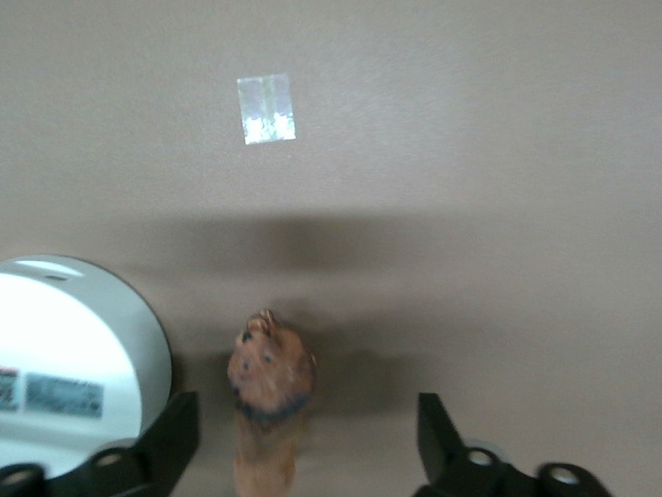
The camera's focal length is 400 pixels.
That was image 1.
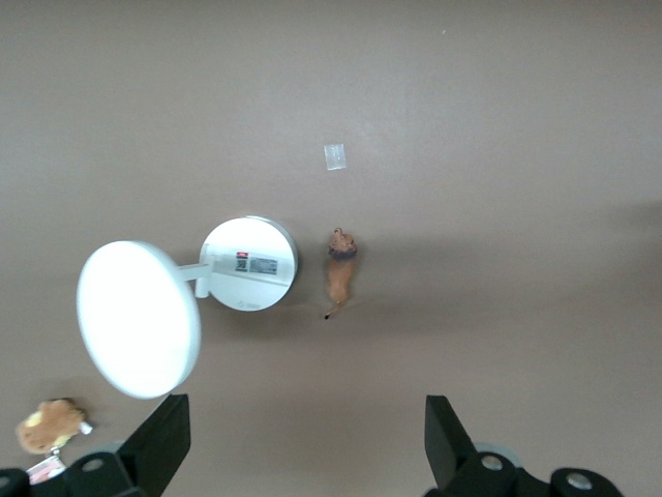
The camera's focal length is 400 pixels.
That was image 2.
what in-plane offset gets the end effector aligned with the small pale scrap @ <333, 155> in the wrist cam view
right: 0.3 inches, up: 6.0 inches

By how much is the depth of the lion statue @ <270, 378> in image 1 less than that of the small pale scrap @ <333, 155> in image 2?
14.3 inches

